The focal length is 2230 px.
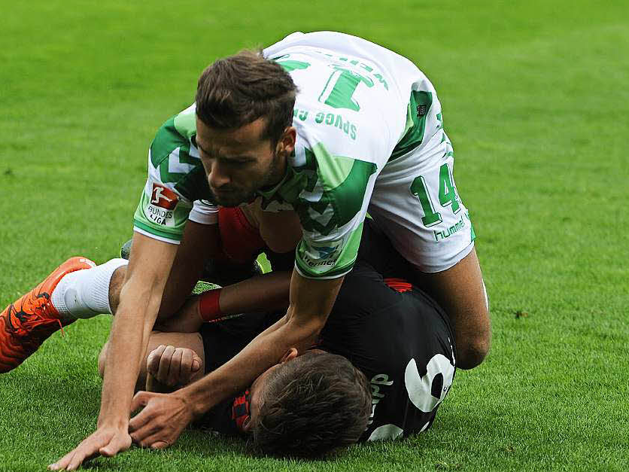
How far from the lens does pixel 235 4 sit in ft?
142

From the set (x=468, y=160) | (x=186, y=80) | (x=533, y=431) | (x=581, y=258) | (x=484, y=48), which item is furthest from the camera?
(x=484, y=48)

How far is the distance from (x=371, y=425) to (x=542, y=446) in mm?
620

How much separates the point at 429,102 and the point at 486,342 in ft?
3.94

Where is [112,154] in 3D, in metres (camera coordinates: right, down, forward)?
(-1.97, -0.79, 21.76)

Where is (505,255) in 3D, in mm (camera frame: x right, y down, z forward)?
(1264, 130, 14821)

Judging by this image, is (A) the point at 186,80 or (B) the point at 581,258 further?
(A) the point at 186,80

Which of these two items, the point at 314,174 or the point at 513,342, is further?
the point at 513,342

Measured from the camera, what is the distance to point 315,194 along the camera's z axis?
6876 millimetres

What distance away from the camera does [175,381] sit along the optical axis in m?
8.16

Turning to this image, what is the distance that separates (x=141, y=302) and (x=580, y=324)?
15.4 feet

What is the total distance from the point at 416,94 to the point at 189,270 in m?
1.38

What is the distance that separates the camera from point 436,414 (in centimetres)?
896

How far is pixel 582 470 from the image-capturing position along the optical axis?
24.7 feet

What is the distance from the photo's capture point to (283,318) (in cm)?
791

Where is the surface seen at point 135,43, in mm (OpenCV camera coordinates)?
(-2928, -3157, 36576)

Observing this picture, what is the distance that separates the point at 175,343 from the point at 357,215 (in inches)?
75.0

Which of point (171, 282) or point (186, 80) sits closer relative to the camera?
point (171, 282)

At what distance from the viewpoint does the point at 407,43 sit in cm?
3826

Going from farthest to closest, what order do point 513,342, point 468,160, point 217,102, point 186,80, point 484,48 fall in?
1. point 484,48
2. point 186,80
3. point 468,160
4. point 513,342
5. point 217,102

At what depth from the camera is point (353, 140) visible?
23.2 feet

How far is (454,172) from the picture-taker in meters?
21.2

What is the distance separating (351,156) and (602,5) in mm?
39993
